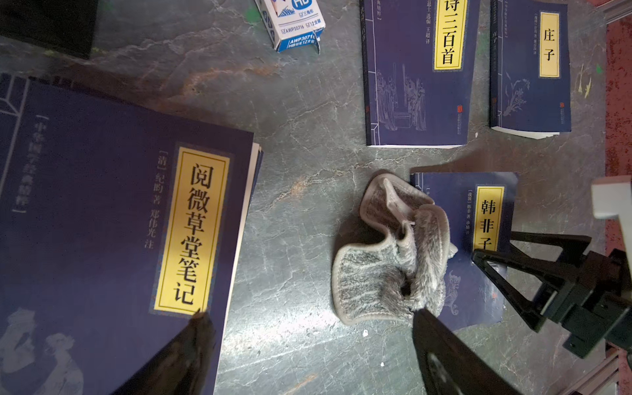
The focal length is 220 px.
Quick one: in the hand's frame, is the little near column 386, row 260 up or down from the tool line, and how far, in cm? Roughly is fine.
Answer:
down 7
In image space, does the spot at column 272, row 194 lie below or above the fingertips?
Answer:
above
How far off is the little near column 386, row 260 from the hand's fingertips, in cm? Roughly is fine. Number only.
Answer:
16
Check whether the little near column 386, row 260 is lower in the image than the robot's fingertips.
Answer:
no
